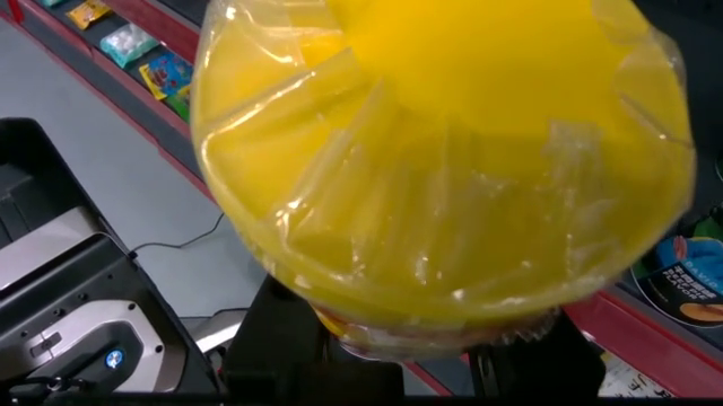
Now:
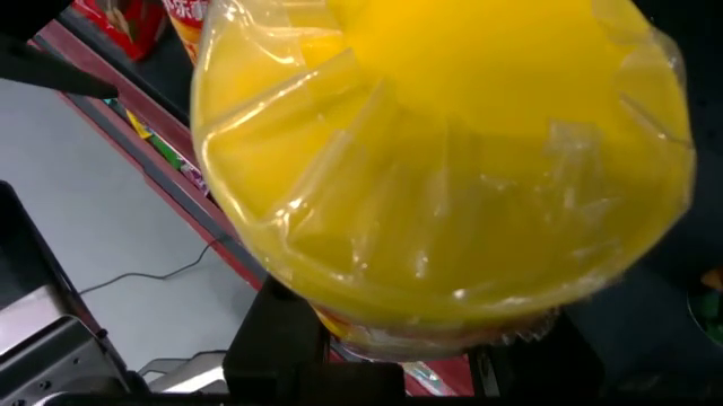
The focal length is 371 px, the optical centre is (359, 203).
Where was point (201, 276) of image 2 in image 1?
[216, 244]
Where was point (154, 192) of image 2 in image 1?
[168, 164]
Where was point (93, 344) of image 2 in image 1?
[125, 262]
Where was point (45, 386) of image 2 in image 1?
[82, 297]
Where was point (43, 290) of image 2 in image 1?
[76, 210]
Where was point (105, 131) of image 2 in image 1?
[119, 107]
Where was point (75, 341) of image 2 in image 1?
[107, 258]
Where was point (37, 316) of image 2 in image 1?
[72, 234]
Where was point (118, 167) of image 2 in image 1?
[132, 142]
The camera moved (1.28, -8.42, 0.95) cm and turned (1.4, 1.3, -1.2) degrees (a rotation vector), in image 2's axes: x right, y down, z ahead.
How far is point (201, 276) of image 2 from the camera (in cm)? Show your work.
Same point in image 1: (216, 244)
Lens distortion: small
With the camera's turn undone = (216, 244) rotated by (-1.4, -1.3, 1.2) degrees = (205, 250)
Parallax in y = 250 - 276 = -26 px
Pixels from centre = 250 - 203 = 47 px
Depth = (focal length * move down - pixels from centre * move ahead) / parallax = (371 * (-8.42) - 47 * 0.95) / (-26) = (-3123.82 - 44.65) / (-26) = -3168.47 / (-26) = 121.9 cm
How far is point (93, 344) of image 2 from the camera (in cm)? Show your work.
Same point in image 1: (125, 262)
Lens distortion: small
With the camera's turn undone = (125, 262) rotated by (-1.4, -1.3, 1.2) degrees = (111, 267)
Parallax in y = 267 - 344 = -77 px
Pixels from centre = 267 - 203 = 64 px
Depth = (focal length * move down - pixels from centre * move ahead) / parallax = (371 * (-8.42) - 64 * 0.95) / (-77) = (-3123.82 - 60.8) / (-77) = -3184.62 / (-77) = 41.4 cm
